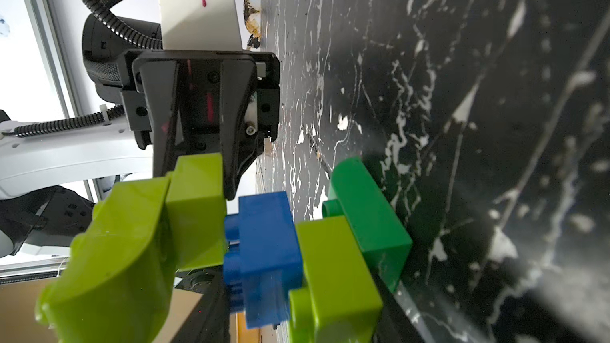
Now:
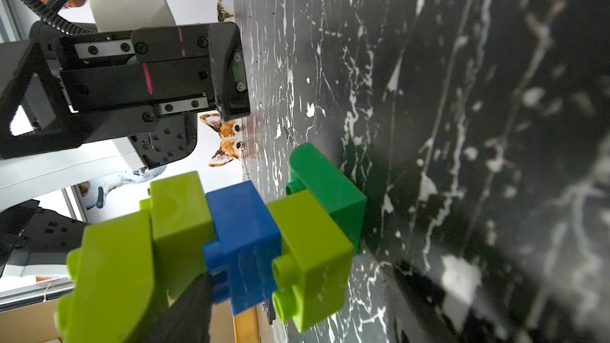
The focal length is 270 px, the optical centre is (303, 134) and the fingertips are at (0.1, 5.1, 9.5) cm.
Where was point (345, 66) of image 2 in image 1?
[394, 83]
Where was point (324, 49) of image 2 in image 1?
[367, 59]
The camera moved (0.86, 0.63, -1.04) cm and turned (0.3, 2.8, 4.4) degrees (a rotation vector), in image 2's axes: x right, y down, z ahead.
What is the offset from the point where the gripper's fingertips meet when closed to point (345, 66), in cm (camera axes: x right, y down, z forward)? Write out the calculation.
Same point in image 1: (394, 83)
Lens distortion: small
With the camera's turn undone = (394, 83) rotated by (-0.3, -2.8, -4.4) degrees = (375, 79)
Disparity in x = 375 - 345 = 30 px
Pixels from centre = 375 - 303 = 72 px
Depth = (focal length * move right - pixels from centre * move ahead) / disparity = (270 * 0.86 - 72 * (-1.04)) / 30 = (232.2 - (-74.88)) / 30 = 307.08 / 30 = 10.2 cm
Right of the camera: about 1.6 cm
Down from the camera: about -2.4 cm
From the fingertips = (right, down, depth) - fingertips = (1.6, -2.4, 10.2) - (0.1, 5.1, 9.5) = (1.5, -7.5, 0.7) cm
Between the fingers? no
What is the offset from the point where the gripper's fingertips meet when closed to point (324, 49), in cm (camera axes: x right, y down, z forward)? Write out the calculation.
Same point in image 1: (367, 59)
Lens distortion: small
With the camera's turn undone = (367, 59) rotated by (-0.3, -2.8, -4.4) degrees = (347, 57)
Disparity in x = 347 - 324 = 23 px
Pixels from centre = 347 - 303 = 44 px
Depth = (focal length * move right - pixels from centre * move ahead) / disparity = (270 * 0.86 - 44 * (-1.04)) / 23 = (232.2 - (-45.76)) / 23 = 277.96 / 23 = 12.1 cm
Right of the camera: about 1.0 cm
Down from the camera: about -3.6 cm
From the fingertips = (right, down, depth) - fingertips = (1.0, -3.6, 12.1) - (0.1, 5.1, 9.5) = (0.9, -8.7, 2.6) cm
Between the fingers? no
